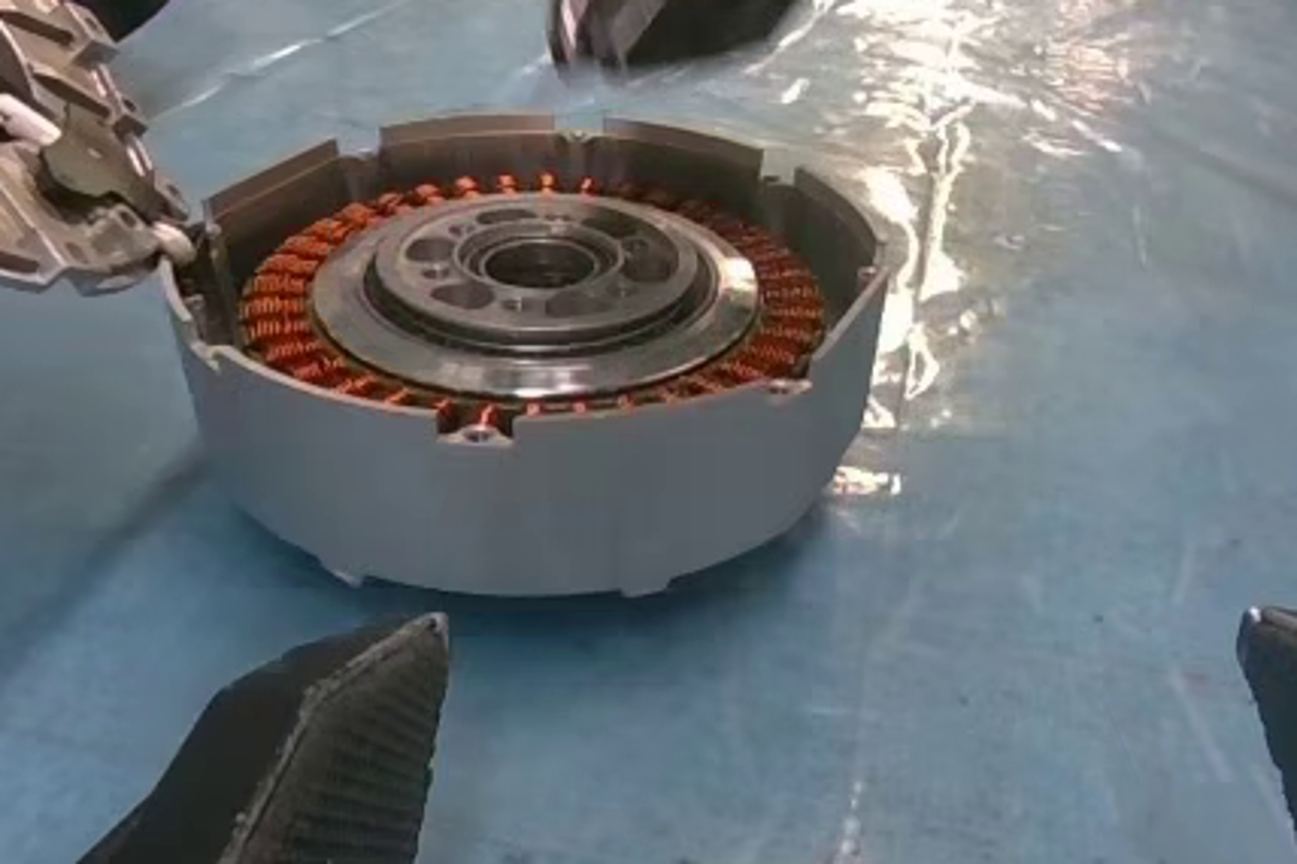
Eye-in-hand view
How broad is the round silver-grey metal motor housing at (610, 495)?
Roughly 7.9 centimetres
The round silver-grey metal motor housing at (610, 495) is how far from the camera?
Roughly 12.7 centimetres
